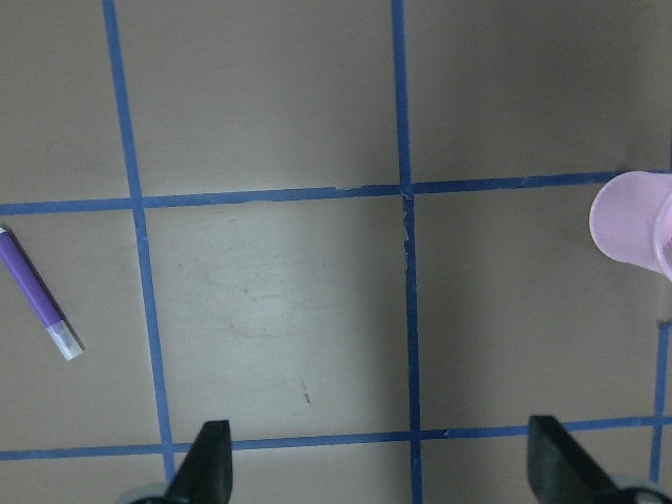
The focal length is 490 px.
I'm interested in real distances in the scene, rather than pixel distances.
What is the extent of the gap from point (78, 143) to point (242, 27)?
174 mm

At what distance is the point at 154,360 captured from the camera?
1.540 ft

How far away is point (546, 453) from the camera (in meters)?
0.12

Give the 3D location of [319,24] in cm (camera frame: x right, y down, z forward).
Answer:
(-2.1, -19.1, 41.3)

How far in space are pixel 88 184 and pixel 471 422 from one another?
426 mm

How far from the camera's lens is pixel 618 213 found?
1.311 ft

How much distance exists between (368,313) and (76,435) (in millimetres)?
313

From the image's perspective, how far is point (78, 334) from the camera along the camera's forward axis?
0.46 metres

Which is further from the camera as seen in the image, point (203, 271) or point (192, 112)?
point (203, 271)

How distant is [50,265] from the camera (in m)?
0.45

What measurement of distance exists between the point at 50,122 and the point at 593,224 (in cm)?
48.5

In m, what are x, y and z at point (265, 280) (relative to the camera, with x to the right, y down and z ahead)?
(-0.074, 0.028, 0.456)

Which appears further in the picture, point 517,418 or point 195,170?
point 517,418

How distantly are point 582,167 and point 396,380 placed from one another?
0.26m

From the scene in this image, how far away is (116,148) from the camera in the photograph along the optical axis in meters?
0.43

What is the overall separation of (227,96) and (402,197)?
0.18 metres

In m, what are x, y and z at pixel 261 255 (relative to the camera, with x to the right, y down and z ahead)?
(-0.076, 0.004, 0.451)

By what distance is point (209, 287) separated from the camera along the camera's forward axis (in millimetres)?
456

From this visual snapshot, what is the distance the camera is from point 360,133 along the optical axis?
432 millimetres

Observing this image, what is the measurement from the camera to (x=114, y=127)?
426mm

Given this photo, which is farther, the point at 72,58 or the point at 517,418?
the point at 517,418
